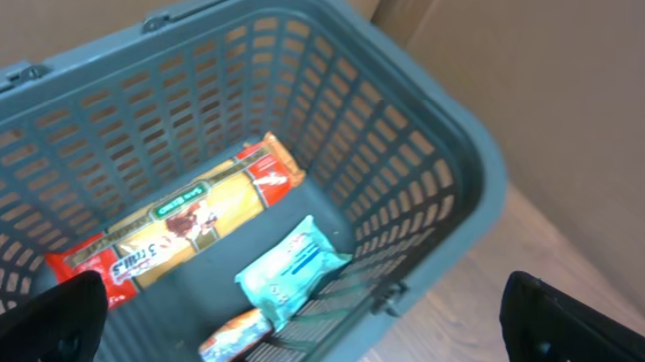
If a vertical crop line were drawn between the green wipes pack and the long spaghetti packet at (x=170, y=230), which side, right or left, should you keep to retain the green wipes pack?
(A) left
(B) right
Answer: (B)
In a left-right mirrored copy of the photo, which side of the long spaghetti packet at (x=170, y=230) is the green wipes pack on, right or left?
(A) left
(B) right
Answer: (A)
